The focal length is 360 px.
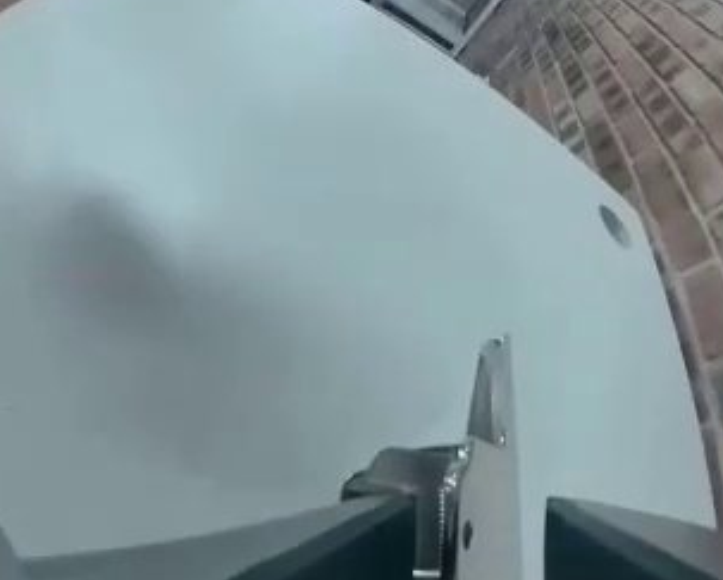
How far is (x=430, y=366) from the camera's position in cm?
16.5

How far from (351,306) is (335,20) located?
0.249 metres

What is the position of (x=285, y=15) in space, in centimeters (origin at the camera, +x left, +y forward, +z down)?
(7.0, 24.5, -20.2)

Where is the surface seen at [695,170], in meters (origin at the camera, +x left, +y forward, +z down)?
(-0.416, 0.316, -0.169)

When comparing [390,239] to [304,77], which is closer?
[390,239]

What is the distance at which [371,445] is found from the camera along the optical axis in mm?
140

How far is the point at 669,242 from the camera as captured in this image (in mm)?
330

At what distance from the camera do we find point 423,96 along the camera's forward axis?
26.7cm

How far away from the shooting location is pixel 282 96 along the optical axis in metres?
0.208

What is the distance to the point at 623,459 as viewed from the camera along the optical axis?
0.589 ft

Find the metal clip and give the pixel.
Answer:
[483, 531]

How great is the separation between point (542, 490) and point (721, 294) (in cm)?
31.3

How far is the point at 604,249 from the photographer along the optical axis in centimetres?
28.8

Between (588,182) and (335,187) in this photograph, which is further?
(588,182)

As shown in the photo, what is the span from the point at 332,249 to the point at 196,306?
0.065 m

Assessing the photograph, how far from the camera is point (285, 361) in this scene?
14.5cm

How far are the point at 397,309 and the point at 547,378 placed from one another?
0.103 metres
